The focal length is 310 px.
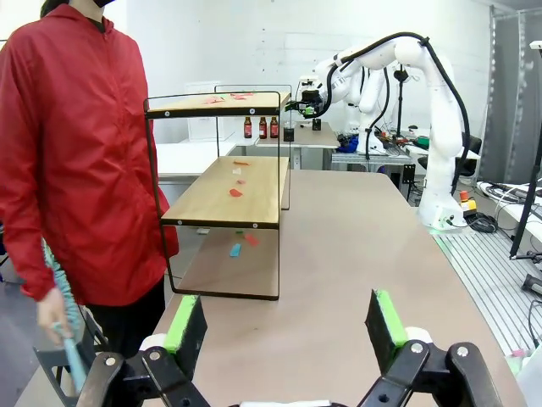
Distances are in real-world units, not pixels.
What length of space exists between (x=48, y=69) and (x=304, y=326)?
66.8 cm

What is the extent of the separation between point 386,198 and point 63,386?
5.348ft

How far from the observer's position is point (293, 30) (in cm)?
316.8

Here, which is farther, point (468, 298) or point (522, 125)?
point (522, 125)

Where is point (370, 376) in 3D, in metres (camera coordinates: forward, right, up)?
(0.389, 0.138, -0.243)

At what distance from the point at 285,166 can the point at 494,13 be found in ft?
13.690

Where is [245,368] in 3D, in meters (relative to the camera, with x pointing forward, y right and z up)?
(0.408, -0.045, -0.233)

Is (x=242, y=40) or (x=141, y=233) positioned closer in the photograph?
(x=141, y=233)

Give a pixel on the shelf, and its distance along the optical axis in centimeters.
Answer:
(229, 192), 59.8 centimeters

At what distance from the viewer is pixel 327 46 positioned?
3.257 metres

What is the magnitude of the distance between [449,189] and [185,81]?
2.777 meters

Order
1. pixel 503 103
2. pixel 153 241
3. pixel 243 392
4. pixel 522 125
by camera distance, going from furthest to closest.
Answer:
pixel 503 103
pixel 522 125
pixel 153 241
pixel 243 392

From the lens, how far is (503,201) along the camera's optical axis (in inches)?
41.95

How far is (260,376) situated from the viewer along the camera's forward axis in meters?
0.396

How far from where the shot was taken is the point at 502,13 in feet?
8.194

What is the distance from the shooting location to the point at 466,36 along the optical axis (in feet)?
9.747

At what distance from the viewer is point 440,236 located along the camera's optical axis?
1021 millimetres

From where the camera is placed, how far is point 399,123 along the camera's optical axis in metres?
2.400
